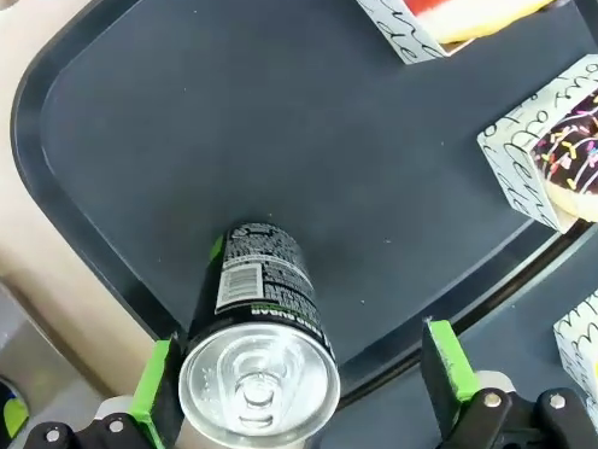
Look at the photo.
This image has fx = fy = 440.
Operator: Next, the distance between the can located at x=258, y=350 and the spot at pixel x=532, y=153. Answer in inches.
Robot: 6.4 in.
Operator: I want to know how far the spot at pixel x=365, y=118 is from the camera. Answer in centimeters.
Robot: 22.2 cm.
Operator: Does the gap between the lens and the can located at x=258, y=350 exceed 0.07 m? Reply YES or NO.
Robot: YES.
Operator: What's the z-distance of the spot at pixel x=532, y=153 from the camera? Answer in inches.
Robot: 7.7 in.
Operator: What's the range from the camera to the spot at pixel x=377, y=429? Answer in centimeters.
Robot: 28.5 cm.
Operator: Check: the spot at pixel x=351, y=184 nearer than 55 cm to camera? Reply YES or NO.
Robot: YES.
